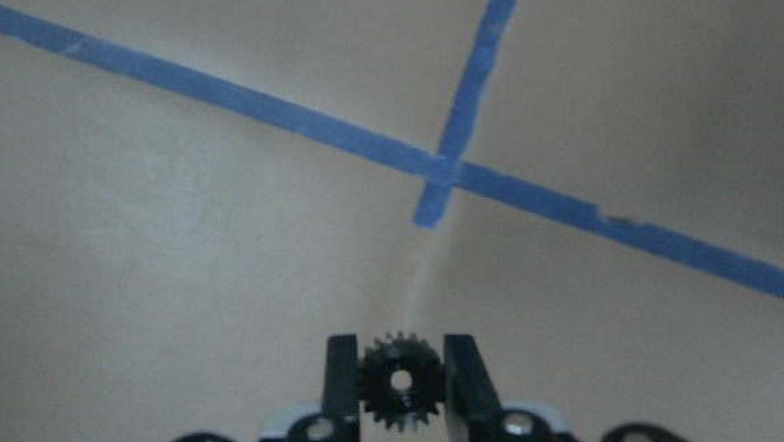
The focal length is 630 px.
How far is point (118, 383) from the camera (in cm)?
23.4
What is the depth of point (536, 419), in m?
0.115
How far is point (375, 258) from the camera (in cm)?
22.6
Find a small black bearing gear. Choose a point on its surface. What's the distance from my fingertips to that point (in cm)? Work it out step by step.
Where the fingertips would meet: pixel (399, 374), depth ≈ 16.0 cm
Small black bearing gear: pixel (402, 397), depth ≈ 16.0 cm
Ahead = object depth − fingertip depth = 16.0 − 16.0 = 0.0 cm
Right of the fingertips ≈ 0.1 cm
Down from the fingertips ≈ 0.6 cm
Distance = √(ahead² + right² + down²) = √(0.0² + 0.1² + 0.6²) = 0.6 cm
